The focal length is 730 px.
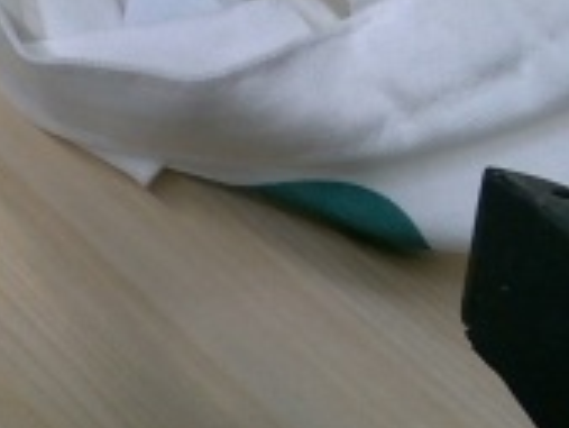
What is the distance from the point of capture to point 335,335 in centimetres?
16.9

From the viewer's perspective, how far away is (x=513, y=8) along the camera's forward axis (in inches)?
6.23

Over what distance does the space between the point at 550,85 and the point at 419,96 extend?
26 millimetres

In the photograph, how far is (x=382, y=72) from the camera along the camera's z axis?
0.509 ft

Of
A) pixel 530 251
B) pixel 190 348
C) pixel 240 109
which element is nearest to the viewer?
pixel 530 251

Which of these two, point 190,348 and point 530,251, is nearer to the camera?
point 530,251

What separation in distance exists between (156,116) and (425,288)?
0.075 metres

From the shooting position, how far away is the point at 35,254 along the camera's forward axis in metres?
0.167

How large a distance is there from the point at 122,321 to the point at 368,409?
0.055 meters

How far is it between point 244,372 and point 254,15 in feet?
0.254

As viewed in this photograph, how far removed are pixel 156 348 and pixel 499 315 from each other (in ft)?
0.277

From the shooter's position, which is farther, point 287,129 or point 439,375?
point 439,375

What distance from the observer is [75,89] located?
14.5cm

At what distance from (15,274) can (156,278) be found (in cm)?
3.3

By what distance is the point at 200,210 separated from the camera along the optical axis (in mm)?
178

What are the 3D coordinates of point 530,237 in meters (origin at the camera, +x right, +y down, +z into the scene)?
(0.028, 0.002, 0.092)

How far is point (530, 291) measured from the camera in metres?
0.092

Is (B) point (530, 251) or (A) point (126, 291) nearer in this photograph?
(B) point (530, 251)

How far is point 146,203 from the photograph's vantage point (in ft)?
0.578

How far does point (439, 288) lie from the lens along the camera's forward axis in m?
0.178

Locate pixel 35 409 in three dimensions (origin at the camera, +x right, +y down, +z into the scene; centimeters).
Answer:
(-5.2, 4.1, 15.0)

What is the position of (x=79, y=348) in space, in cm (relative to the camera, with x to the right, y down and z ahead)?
(-4.5, 3.0, 15.8)

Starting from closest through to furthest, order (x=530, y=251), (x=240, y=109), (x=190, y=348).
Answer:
(x=530, y=251)
(x=240, y=109)
(x=190, y=348)
